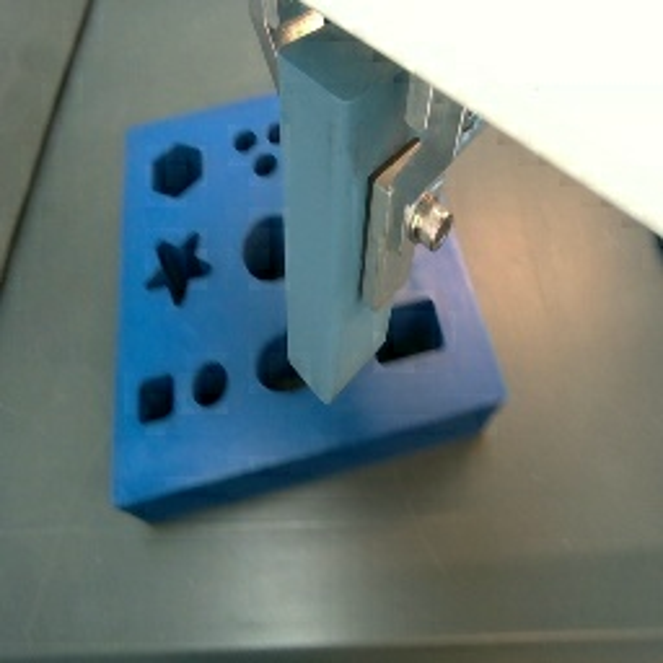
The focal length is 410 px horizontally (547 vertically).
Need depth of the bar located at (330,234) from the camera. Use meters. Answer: The estimated depth of the bar located at (330,234) from the camera is 0.125 m.
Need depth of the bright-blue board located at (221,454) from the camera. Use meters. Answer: The estimated depth of the bright-blue board located at (221,454) from the camera is 0.229 m.
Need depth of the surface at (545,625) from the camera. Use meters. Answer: The estimated depth of the surface at (545,625) from the camera is 0.234 m.
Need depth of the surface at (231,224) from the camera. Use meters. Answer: The estimated depth of the surface at (231,224) from the camera is 0.287 m.
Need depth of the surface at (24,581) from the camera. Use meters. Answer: The estimated depth of the surface at (24,581) from the camera is 0.257 m.
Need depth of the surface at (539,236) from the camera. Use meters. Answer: The estimated depth of the surface at (539,236) from the camera is 0.331 m.
